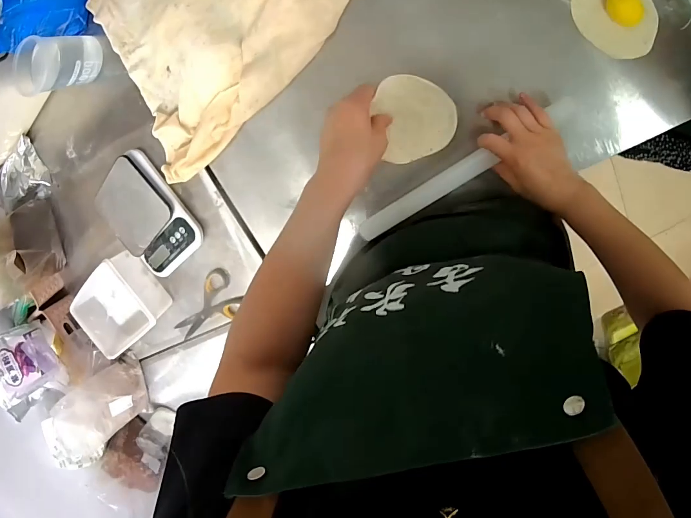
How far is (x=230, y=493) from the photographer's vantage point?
0.196 m

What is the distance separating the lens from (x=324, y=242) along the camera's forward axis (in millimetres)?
376

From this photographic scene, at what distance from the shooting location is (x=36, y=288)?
2.165 ft

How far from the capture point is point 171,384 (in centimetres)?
83.0

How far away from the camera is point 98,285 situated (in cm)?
71.7

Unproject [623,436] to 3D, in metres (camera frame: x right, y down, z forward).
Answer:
(0.142, 0.087, 0.148)

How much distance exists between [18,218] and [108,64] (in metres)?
0.402

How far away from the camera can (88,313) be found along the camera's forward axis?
27.64 inches

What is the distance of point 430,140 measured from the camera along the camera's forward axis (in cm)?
45.0

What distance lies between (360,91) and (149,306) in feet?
1.666

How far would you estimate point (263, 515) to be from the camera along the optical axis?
19.0 centimetres

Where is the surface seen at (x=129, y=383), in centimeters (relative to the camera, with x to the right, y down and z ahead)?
(-48.4, 28.0, 76.3)

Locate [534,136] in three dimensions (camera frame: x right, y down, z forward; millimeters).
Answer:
(212, -137, 392)

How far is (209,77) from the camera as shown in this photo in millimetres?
482

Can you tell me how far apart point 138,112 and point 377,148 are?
0.406 m

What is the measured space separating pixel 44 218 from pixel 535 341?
0.836m

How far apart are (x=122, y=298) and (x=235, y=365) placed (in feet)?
1.765
